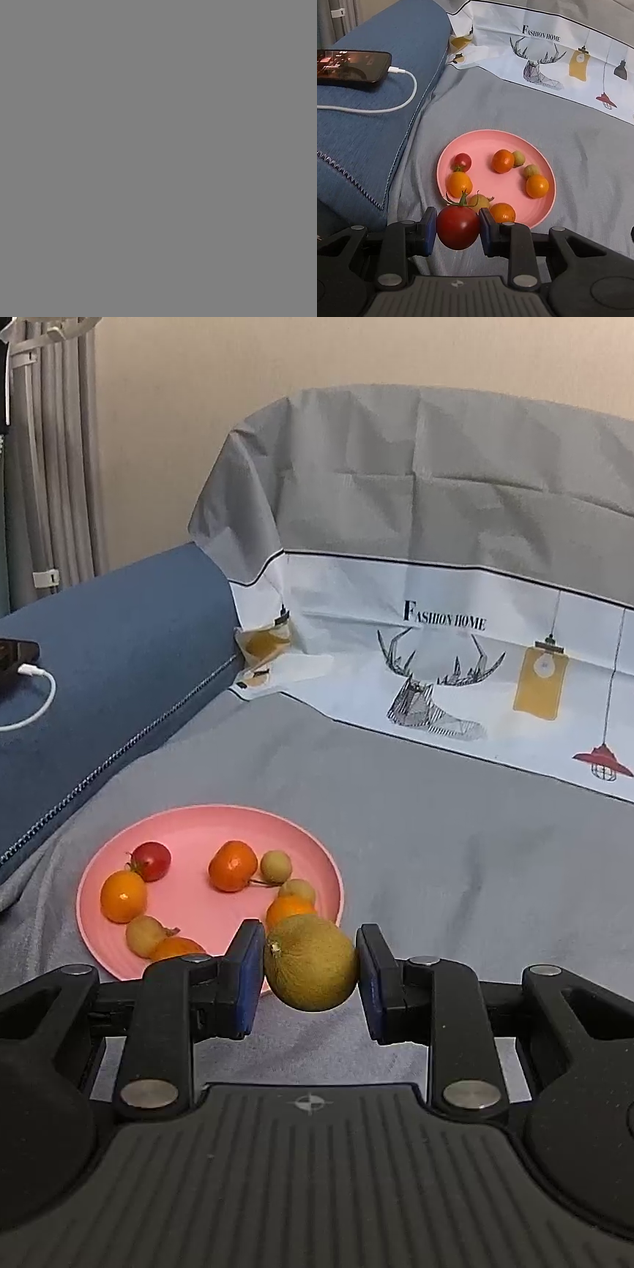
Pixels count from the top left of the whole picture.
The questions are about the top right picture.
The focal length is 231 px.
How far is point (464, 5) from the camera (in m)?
0.54
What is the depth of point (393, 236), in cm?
8.8
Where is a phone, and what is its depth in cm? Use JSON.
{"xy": [334, 65], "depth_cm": 26.4}
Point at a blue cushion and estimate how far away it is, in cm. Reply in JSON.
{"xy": [348, 136], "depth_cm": 23.5}
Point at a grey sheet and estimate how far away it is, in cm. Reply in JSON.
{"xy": [589, 167], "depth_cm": 43.2}
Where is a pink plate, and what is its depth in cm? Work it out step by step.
Location: (530, 148)
Opposite edges: (442, 151), (555, 193)
Size in pixels = √((555 − 442)² + (193 − 151)²) = 121 px
Physical size ≈ 20.3 cm
Depth = focal length × physical size / size in pixels = 231 × 20.3 / 121 = 38.8 cm
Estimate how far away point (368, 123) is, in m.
0.26
